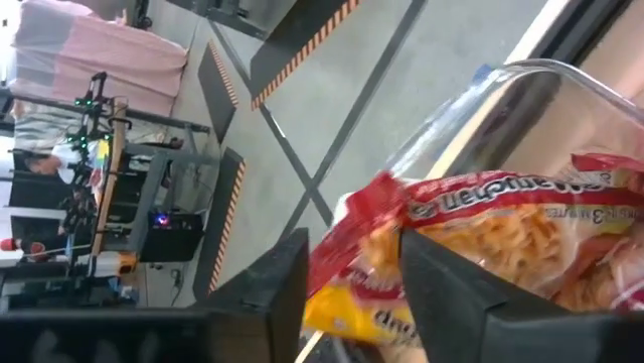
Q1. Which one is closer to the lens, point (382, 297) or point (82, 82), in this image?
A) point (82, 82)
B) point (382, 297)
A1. B)

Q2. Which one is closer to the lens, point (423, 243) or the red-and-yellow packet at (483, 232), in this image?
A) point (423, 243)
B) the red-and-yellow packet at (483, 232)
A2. A)

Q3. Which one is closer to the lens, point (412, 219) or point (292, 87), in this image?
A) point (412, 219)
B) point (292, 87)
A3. A)

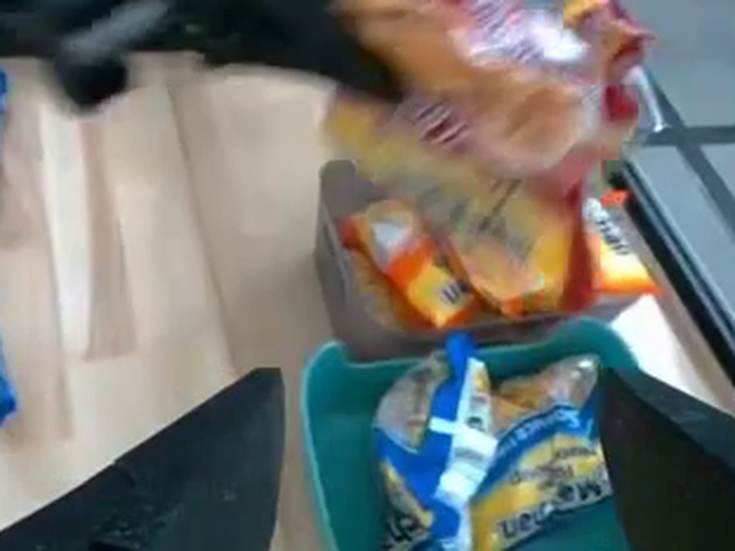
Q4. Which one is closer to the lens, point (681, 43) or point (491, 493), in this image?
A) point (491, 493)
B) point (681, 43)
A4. A)

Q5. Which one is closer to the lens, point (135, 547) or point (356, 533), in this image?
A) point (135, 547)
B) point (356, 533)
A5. A)

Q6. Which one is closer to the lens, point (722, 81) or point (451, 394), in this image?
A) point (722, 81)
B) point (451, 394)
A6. B)

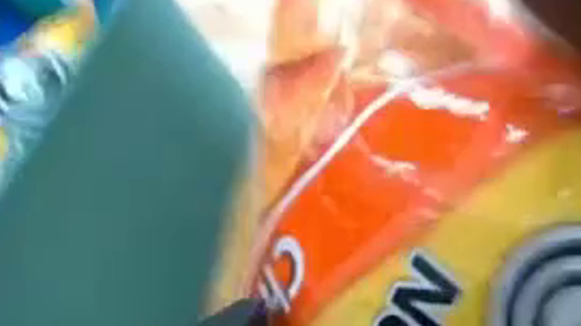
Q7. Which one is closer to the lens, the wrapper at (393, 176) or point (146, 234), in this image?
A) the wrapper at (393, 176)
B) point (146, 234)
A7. A)

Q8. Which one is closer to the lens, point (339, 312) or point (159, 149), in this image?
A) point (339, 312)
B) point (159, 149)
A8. A)

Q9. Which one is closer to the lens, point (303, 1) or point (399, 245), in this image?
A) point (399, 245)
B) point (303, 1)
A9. A)

